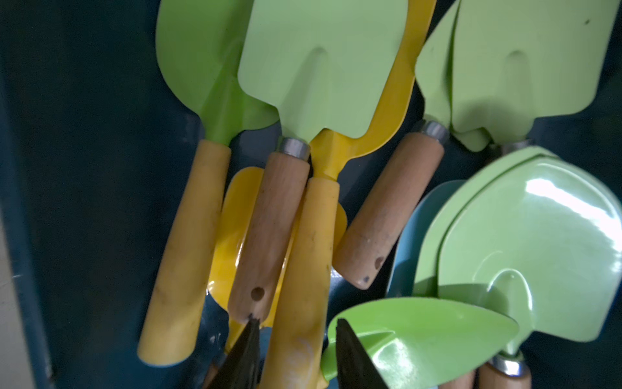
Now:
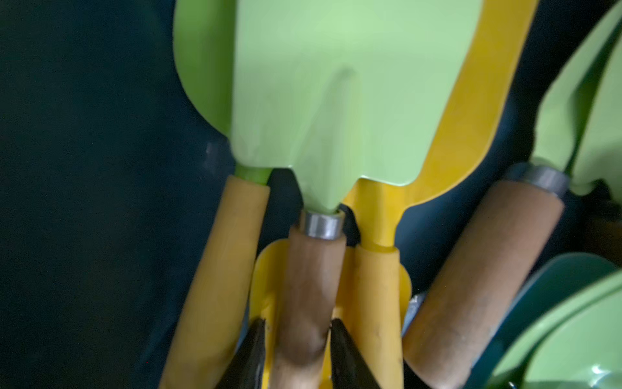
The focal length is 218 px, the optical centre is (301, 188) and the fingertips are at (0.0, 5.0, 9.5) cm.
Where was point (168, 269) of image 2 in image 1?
[159, 215]
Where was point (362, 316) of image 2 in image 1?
[303, 227]
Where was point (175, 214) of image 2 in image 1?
[165, 177]
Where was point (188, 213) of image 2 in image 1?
[174, 176]
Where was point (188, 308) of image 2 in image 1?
[172, 233]
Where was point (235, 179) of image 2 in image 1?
[205, 141]
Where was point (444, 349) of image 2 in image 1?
[355, 250]
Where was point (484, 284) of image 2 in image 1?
[384, 201]
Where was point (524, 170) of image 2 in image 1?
[421, 125]
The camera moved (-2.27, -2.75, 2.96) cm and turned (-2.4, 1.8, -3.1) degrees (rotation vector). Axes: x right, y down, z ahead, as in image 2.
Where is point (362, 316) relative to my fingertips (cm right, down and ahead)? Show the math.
Same point in image 1: (303, 227)
Lens distortion: small
Without the rotation = (303, 227) rotated by (2.4, -1.8, 3.1) degrees = (294, 218)
Shift in y = 218 - 316 = -98 px
Pixels from centre = 218 - 188 = 30 px
Depth = (focal length · move down - pixels from centre · move ahead) / shift = (218 · (-2.75) - 30 · 2.96) / (-98) = (-599.5 - 88.8) / (-98) = -688.3 / (-98) = 7.0 cm
Right of the camera ≈ 2.0 cm
Down from the camera ≈ 3.9 cm
From the fingertips = (right, down, depth) - fingertips = (2.0, 3.9, 7.0) - (0.0, 5.0, 9.5) = (2.0, -1.1, -2.5) cm
Between the fingers? no
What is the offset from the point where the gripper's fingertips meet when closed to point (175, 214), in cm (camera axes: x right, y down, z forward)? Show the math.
Same point in image 1: (165, 177)
Lens distortion: small
Without the rotation = (165, 177) rotated by (2.4, -1.8, 3.1) degrees = (156, 160)
Shift in y = 160 - 214 = -54 px
Pixels from centre = 160 - 188 = -28 px
Depth = (focal length · move down - pixels from centre · move ahead) / shift = (218 · (-2.75) - (-28) · 2.96) / (-54) = (-599.5 - (-82.88)) / (-54) = -516.62 / (-54) = 9.6 cm
Right of the camera = (x - centre x) · depth / focal length = (175 - 301) · 9.6 / 218 = -5.5 cm
Down from the camera = (y - centre y) · depth / focal length = (214 - 188) · 9.6 / 218 = 1.1 cm
From the fingertips = (right, down, depth) - fingertips = (-5.5, 1.1, 9.6) - (0.0, 5.0, 9.5) = (-5.5, -3.9, 0.1) cm
Between the fingers? no
